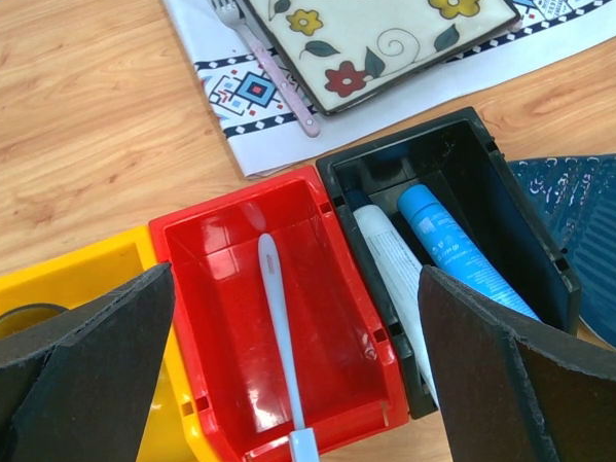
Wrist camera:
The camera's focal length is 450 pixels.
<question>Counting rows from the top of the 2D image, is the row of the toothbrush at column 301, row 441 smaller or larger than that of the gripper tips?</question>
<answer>The row number is larger for the toothbrush at column 301, row 441.</answer>
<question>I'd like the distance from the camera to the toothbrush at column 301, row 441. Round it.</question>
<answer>About 0.26 m.</answer>
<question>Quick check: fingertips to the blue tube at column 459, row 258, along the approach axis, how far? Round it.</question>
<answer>Close to 0.10 m.</answer>
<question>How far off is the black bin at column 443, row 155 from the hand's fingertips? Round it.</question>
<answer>Estimated at 0.24 m.</answer>
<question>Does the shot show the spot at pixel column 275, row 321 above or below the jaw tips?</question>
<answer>In the shot, the spot at pixel column 275, row 321 is below the jaw tips.</answer>
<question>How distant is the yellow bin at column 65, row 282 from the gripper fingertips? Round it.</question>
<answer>It's 0.23 m.</answer>
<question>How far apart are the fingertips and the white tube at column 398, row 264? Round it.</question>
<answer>approx 0.18 m</answer>
